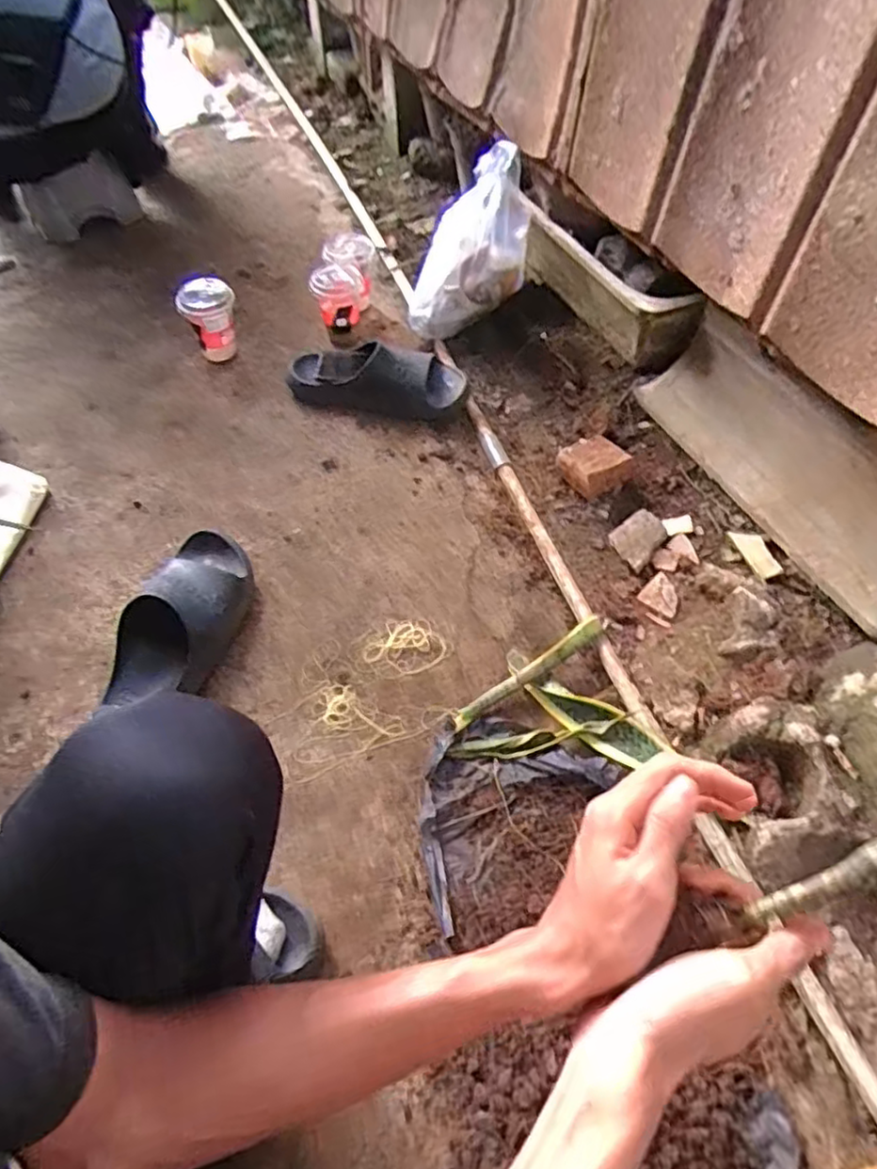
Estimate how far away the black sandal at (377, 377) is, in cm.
109.0
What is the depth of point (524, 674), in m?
0.790
